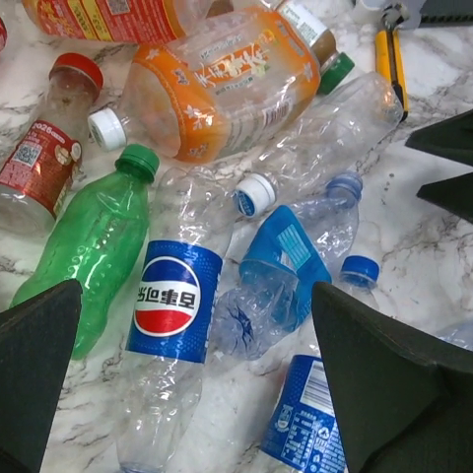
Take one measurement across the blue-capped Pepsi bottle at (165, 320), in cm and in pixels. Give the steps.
Actual span ~ 5.0 cm
Edge pixels: (134, 314), (208, 329)
Apparent span = sqrt((208 - 134)**2 + (329 - 314)**2) = 76 px
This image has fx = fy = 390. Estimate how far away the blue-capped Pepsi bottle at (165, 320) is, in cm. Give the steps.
Distance = focal length * actual span / apparent span = 390 * 5.0 / 76 = 25.7 cm
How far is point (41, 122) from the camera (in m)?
0.26
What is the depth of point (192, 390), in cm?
25.0
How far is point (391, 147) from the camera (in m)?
0.42
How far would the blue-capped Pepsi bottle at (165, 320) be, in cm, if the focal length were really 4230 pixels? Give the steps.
Distance = focal length * actual span / apparent span = 4230 * 5.0 / 76 = 278.3 cm
